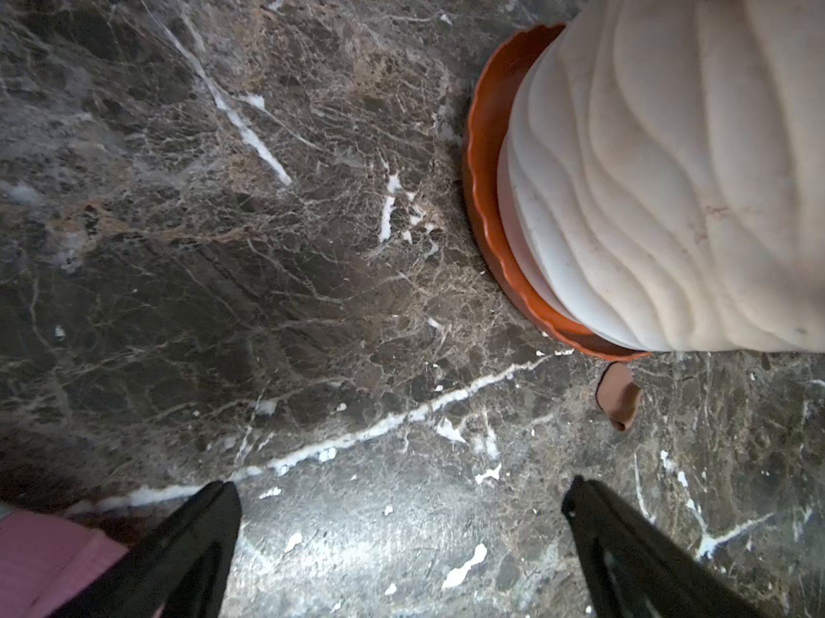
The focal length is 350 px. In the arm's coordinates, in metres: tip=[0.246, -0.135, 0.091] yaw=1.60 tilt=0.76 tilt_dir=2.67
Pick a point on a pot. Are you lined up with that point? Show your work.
Pot: pixel (694, 188)
Spot straight below the gripper: (335, 441)
Gap right in the image ≈ 0.090 m
Gap up in the image ≈ 0.086 m
Image right, in the arm's axes = (cos(yaw), sin(yaw)) = (cos(1.60), sin(1.60)) = (-0.029, 1.000)
Image up, in the arm's axes = (-sin(yaw), cos(yaw)) = (-1.000, -0.029)
Move = gap right × image right + gap up × image up = 0.090 × (-0.029, 1.000) + 0.086 × (-1.000, -0.029) = (-0.089, 0.088) m
New position = tip + move = (0.246, -0.135) + (-0.089, 0.088) = (0.157, -0.047) m
Length of the move = √((-0.089)² + 0.088²) = 0.125 m
Lined up (within 0.02 m)? 0.125 ≥ 0.02, so no
